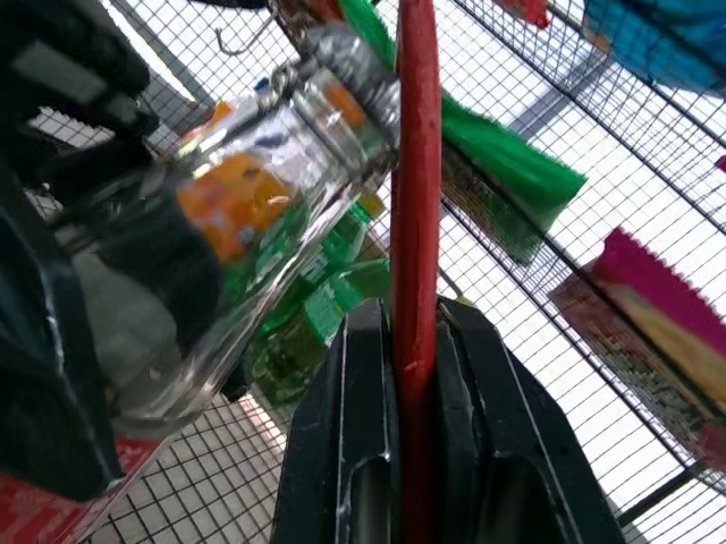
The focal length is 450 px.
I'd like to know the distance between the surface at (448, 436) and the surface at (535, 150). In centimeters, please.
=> roughly 18.1 cm
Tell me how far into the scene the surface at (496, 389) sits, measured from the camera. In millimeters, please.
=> roughly 66 mm
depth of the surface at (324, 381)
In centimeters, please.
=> roughly 7.0 cm
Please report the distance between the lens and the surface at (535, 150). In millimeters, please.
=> roughly 207 mm
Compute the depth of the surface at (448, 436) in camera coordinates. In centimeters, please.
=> roughly 6.1 cm
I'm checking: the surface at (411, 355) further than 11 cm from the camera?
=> nope
